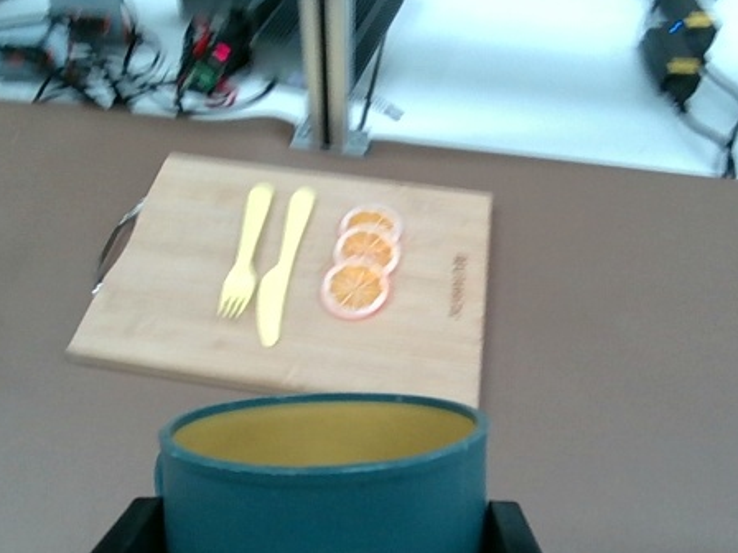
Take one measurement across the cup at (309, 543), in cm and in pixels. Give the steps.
Real size ≈ 6.7 cm
Endpoints: (167, 543), (480, 543)
Size in pixels = 480 - 167 = 313 px
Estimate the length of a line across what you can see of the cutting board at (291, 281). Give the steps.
Real size ≈ 32.3 cm
Endpoints: (117, 260), (483, 306)
Size in pixels = sqrt((483 - 117)^2 + (306 - 260)^2) = 369 px
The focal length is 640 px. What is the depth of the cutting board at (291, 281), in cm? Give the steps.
Distance = focal length * real size / size in pixels = 640 * 32.3 / 369 = 56.0 cm
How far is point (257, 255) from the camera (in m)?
0.56
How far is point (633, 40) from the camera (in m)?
0.83
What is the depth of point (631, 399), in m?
0.51
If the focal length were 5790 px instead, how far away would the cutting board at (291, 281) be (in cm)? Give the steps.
Distance = focal length * real size / size in pixels = 5790 * 32.3 / 369 = 506.8 cm
